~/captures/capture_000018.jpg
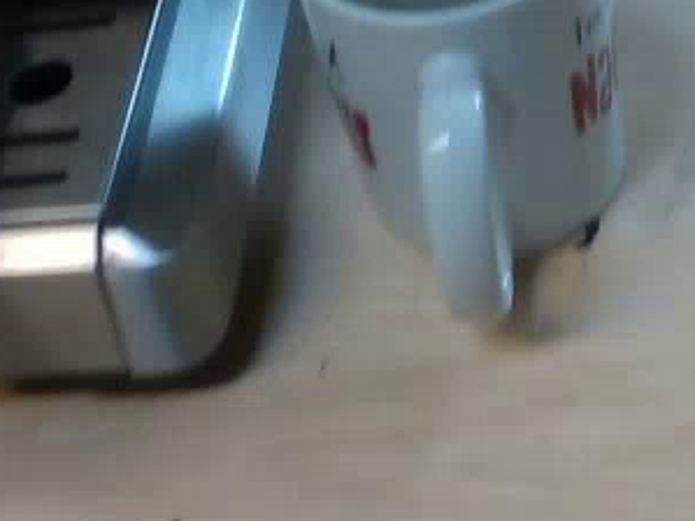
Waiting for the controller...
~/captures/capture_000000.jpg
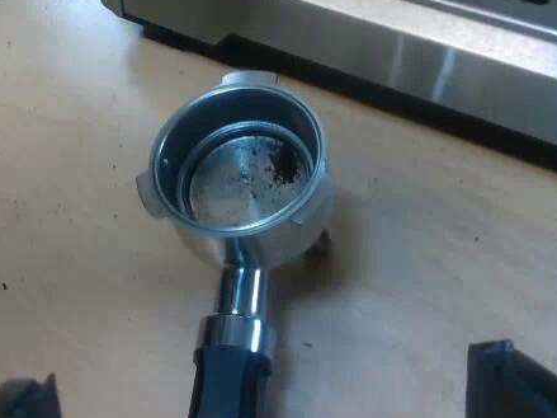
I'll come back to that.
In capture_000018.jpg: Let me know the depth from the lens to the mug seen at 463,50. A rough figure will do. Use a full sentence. The mug seen at 463,50 is at a depth of 34cm.
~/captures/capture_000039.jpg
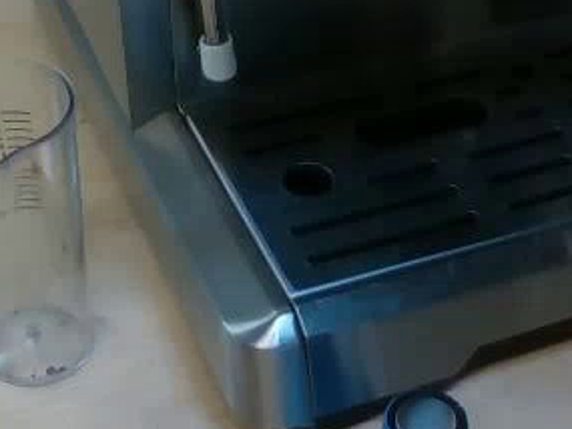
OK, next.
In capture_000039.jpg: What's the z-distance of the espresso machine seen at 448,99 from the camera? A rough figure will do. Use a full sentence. The espresso machine seen at 448,99 lies at roughly 49cm from the camera.
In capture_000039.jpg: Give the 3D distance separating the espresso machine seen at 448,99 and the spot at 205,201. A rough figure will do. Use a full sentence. The actual distance between the espresso machine seen at 448,99 and the spot at 205,201 is close to 11cm.
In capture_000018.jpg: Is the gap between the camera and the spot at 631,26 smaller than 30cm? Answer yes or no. no
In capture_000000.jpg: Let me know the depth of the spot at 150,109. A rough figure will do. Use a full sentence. From where the picture was taken, the spot at 150,109 is about 36cm away.
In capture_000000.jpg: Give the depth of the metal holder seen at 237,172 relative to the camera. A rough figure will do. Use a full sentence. The metal holder seen at 237,172 lies at roughly 27cm from the camera.
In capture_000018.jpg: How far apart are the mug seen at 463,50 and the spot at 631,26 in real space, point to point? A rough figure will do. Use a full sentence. A string stretched from the mug seen at 463,50 to the spot at 631,26 would measure 14cm.
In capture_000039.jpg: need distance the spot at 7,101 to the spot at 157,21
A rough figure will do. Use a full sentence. From the spot at 7,101 to the spot at 157,21 it is 7cm.
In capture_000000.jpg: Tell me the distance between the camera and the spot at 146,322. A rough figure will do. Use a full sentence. The range from the camera to the spot at 146,322 is 30cm.
